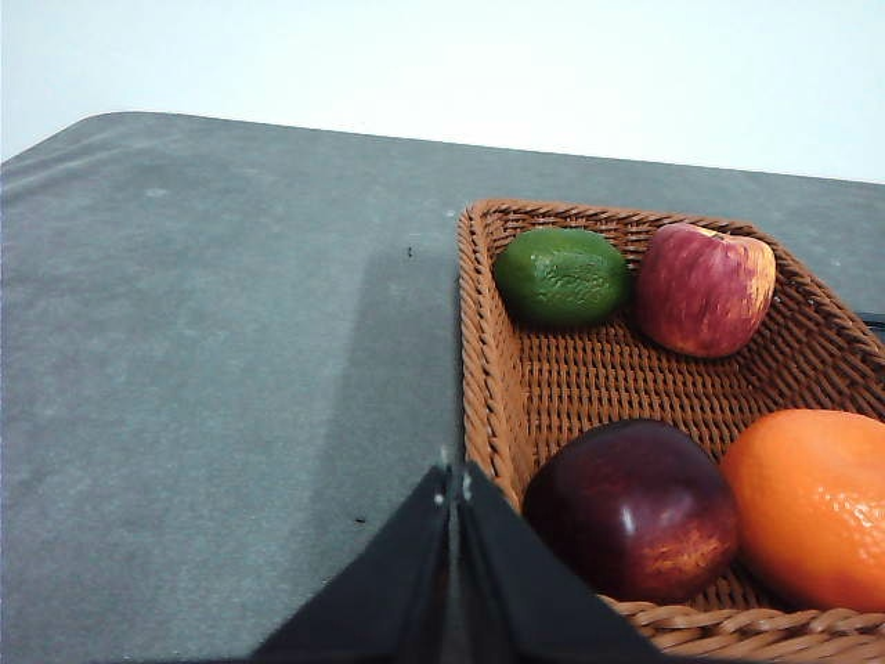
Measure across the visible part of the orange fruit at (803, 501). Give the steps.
Actual size: about 6.9 cm
Endpoints: (803, 410), (803, 601)
Size in the image = 601 - 410 = 191 px
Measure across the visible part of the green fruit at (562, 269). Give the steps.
Actual size: about 5.7 cm
Endpoints: (562, 228), (562, 328)
Size in the image = 328 - 228 = 100 px
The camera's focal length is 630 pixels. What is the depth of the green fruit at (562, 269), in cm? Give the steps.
Depth = focal length * actual size / size in the image = 630 * 5.7 / 100 = 35.9 cm
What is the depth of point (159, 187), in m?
0.522
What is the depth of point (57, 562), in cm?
22.9
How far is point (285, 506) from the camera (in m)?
0.261
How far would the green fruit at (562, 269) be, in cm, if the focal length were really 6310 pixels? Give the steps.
Depth = focal length * actual size / size in the image = 6310 * 5.7 / 100 = 359.7 cm
